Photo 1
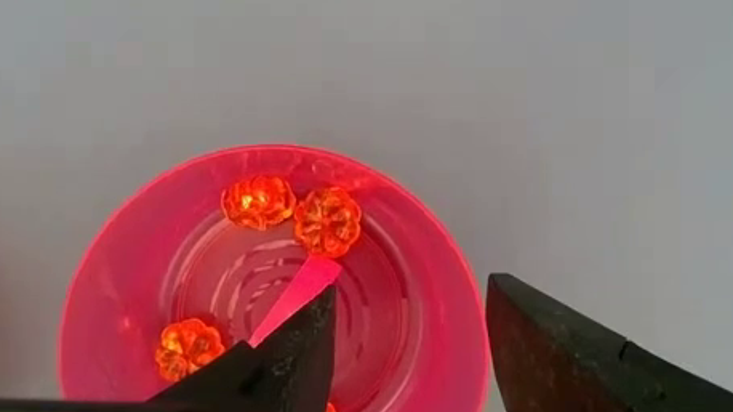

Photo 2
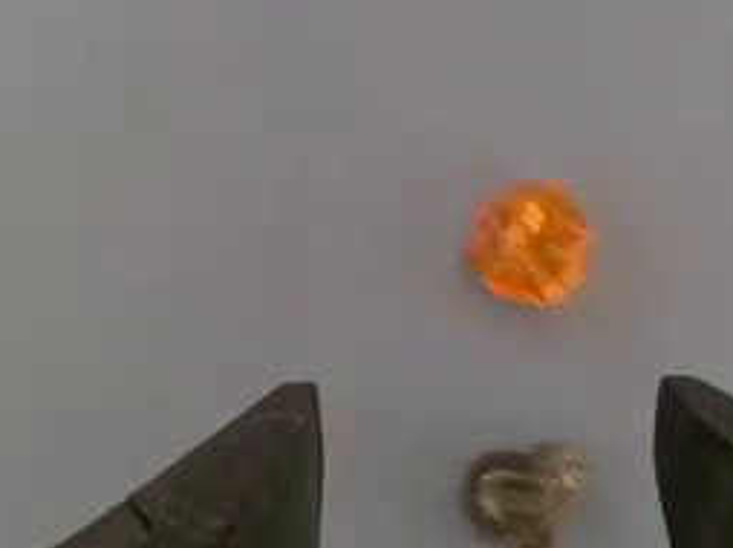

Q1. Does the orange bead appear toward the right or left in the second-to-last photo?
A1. Left

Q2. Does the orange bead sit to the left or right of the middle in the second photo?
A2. Right

